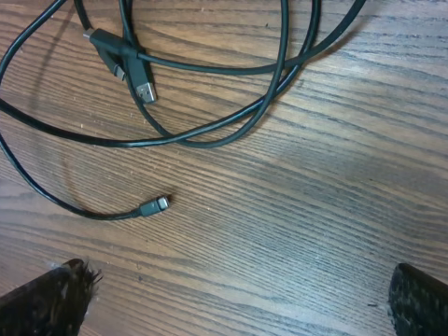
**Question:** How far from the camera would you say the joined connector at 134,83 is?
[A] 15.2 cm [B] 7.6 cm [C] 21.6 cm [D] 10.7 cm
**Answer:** C

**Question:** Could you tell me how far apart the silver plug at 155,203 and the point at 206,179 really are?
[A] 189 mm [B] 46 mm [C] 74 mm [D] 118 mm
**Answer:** B

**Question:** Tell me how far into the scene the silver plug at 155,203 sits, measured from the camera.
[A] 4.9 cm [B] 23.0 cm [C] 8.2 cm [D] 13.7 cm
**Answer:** B

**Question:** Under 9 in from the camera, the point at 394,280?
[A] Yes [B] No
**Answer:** A

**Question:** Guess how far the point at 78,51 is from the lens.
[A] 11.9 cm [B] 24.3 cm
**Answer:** B

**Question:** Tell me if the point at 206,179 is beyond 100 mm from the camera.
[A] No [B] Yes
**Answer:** B

